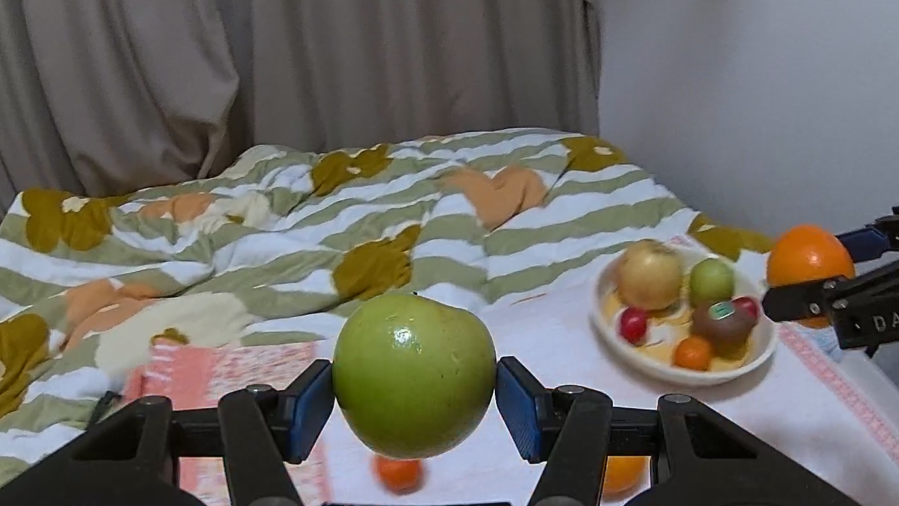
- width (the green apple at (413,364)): 4.7 cm
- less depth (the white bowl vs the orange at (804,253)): the orange
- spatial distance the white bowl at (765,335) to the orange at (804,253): 23.9 cm
